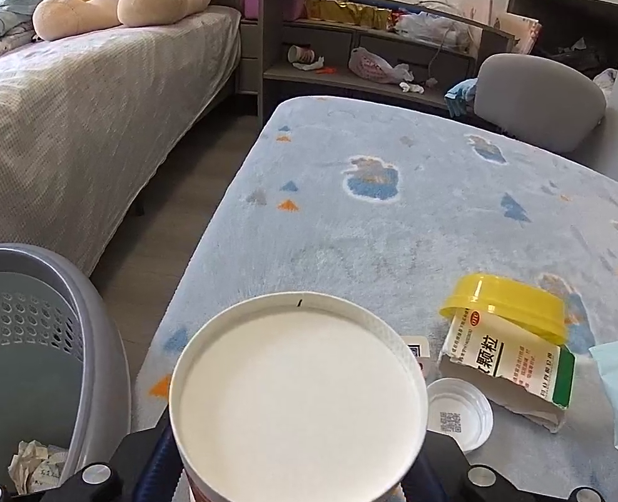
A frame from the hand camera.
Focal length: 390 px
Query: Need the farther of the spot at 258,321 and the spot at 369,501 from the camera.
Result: The spot at 258,321 is the farther one.
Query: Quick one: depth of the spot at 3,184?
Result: Roughly 43.7 cm from the viewpoint.
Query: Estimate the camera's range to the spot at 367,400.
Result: The camera is 7.8 cm from the spot at 367,400.
